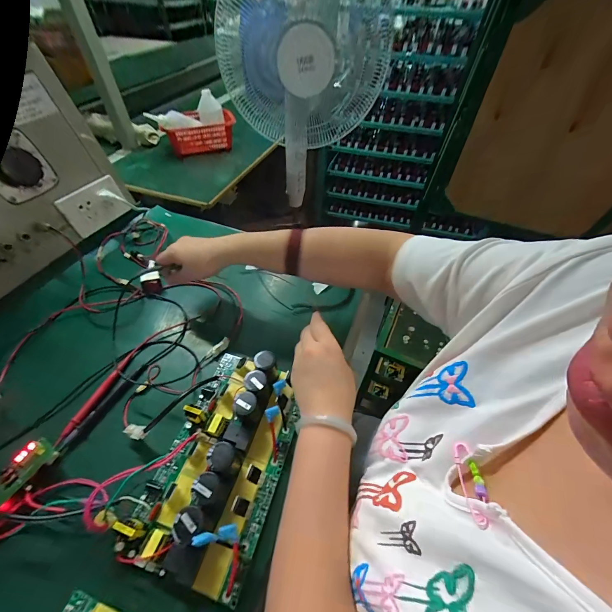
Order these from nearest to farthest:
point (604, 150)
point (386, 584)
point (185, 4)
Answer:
point (386, 584) < point (604, 150) < point (185, 4)

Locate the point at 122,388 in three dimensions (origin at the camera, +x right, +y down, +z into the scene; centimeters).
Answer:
(-25.4, 11.4, 39.5)

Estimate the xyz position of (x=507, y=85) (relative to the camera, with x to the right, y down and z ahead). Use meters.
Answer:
(0.456, -0.501, 0.648)

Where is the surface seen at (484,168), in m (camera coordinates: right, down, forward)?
(0.489, -0.378, 0.783)

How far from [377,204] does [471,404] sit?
1.315 meters

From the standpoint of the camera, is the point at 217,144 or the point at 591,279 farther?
the point at 217,144

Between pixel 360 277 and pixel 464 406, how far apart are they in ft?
0.660

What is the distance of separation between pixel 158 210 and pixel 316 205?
0.911m

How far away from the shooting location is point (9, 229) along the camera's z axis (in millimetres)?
448

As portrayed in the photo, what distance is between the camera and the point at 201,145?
84.0 cm

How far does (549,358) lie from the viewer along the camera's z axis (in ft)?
0.706

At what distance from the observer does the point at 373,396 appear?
959mm

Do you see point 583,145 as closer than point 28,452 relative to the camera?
No

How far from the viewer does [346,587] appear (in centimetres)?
23.2

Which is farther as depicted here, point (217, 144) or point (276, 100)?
point (217, 144)

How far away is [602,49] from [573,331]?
67.8cm

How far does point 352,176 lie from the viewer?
1268 millimetres

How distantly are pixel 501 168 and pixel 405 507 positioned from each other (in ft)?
2.909

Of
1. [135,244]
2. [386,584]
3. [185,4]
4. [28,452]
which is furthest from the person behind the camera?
[185,4]

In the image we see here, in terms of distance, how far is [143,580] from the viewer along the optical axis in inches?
11.28

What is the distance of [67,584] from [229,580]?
159mm

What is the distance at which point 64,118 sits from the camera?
0.483 m

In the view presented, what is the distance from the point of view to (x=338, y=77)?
108.1 cm
